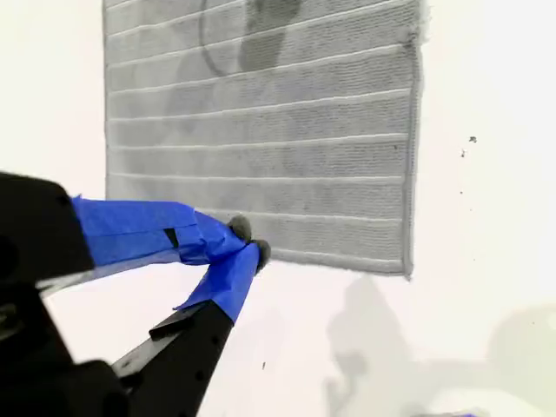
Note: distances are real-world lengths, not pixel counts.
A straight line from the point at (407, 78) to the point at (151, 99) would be 8.8 inches long.
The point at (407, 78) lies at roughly 8.8 inches from the camera.
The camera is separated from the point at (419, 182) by 8.7 inches.
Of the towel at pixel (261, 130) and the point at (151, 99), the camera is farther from the point at (151, 99).
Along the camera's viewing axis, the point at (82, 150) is 15.8 inches out.
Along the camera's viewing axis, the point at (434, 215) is 8.5 inches out.
